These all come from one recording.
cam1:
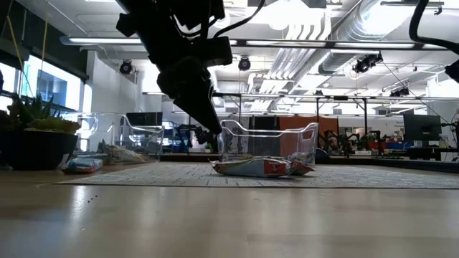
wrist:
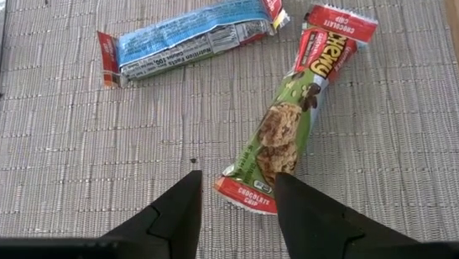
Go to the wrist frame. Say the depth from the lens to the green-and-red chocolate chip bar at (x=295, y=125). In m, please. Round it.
Roughly 0.16 metres
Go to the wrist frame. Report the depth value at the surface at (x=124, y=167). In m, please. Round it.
Roughly 0.18 metres
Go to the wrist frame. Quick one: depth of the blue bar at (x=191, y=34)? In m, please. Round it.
Roughly 0.18 metres
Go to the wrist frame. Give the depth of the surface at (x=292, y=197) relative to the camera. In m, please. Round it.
Roughly 0.09 metres
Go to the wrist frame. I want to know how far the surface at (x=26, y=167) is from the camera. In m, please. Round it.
Roughly 0.19 metres
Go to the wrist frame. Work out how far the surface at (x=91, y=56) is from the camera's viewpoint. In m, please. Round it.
Roughly 0.21 metres
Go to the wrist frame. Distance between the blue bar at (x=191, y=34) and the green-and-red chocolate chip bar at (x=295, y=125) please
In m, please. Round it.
Roughly 0.09 metres
